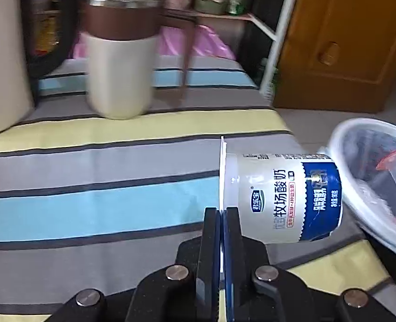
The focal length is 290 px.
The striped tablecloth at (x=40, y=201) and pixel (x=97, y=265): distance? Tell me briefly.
Approximately 78mm.
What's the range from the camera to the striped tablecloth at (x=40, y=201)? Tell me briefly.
Somewhere near 215mm.
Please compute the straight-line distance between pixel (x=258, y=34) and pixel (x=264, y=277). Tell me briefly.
It comes to 1261mm.
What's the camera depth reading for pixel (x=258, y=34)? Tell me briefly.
Estimated at 1161mm.
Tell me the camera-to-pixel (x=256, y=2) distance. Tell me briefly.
Close to 1138mm.
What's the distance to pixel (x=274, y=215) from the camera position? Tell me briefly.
I'd say 129mm.
